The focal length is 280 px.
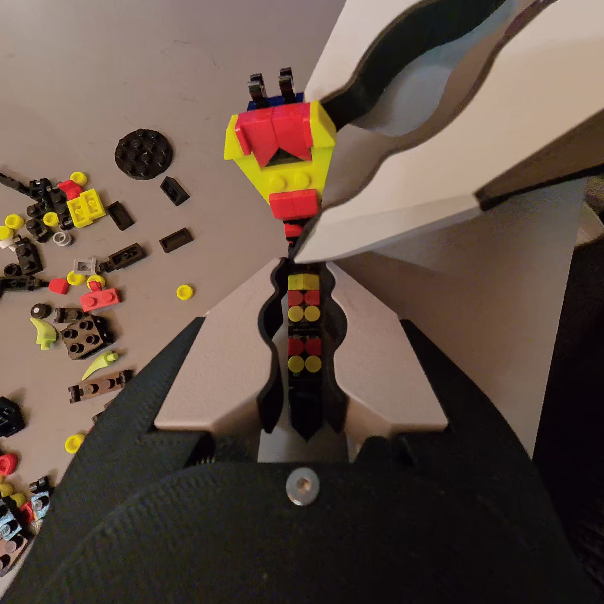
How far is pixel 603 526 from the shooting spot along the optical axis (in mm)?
99

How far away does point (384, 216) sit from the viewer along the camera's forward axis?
8.0cm

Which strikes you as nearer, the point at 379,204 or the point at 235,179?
the point at 379,204

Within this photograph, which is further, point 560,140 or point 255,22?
point 255,22

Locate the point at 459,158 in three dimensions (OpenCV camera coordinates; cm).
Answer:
(3.8, -3.5, 6.6)

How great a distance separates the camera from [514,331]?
146 mm

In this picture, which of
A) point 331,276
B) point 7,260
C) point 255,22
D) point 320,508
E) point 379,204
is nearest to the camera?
point 320,508

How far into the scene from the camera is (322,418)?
0.459 feet

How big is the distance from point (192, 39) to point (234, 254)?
153 millimetres

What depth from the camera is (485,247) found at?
0.508ft

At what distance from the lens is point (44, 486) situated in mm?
134

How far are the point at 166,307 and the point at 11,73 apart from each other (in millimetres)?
187

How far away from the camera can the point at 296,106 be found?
7.3 centimetres

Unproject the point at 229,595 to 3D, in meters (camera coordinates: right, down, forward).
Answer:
(-0.010, 0.040, 0.041)

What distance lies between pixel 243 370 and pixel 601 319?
18.6 cm

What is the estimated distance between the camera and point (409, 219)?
0.08m

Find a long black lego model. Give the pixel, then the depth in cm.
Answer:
(304, 328), 14.0 cm

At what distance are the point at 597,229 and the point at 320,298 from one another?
8.46 inches
